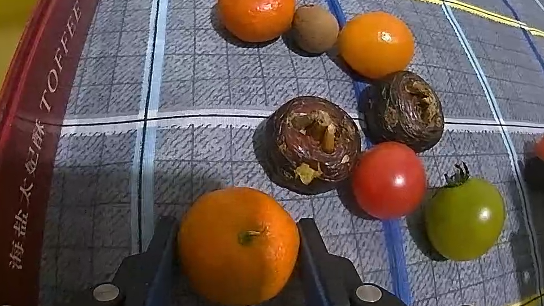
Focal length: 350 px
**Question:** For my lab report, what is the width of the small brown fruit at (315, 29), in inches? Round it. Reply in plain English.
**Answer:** The small brown fruit at (315, 29) is approximately 1 inch in width.

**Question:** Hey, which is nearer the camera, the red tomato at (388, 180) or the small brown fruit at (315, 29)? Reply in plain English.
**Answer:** Checking the red tomato at (388, 180) against the small brown fruit at (315, 29), the one with less depth is the red tomato.

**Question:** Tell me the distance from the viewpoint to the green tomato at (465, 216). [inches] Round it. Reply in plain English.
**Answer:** In camera coordinates, the green tomato at (465, 216) has a depth of 4 inches.

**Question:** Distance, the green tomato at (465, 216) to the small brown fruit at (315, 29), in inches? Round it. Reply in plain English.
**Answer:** The segment joining the green tomato at (465, 216) and the small brown fruit at (315, 29) has a length of 4 inches.

